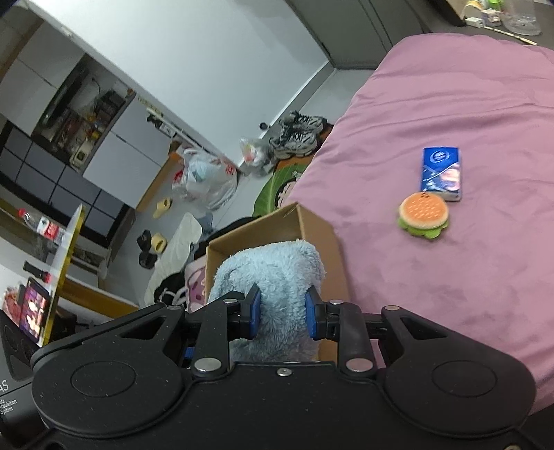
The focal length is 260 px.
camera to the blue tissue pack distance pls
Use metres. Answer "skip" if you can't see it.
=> Close to 0.261 meters.
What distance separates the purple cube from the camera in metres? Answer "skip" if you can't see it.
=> skip
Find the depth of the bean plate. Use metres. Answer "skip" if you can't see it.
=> skip
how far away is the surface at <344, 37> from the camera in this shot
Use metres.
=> It's roughly 1.089 meters from the lens.
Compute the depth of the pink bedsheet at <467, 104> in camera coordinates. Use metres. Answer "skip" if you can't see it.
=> Somewhere near 0.278 meters.
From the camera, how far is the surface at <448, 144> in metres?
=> Depth: 0.284 meters.
